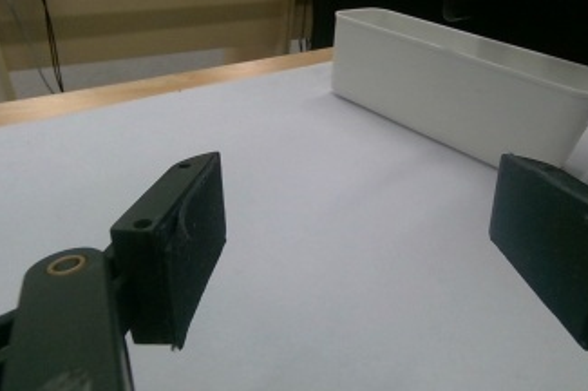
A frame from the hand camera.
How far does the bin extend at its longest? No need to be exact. That's around 26cm.
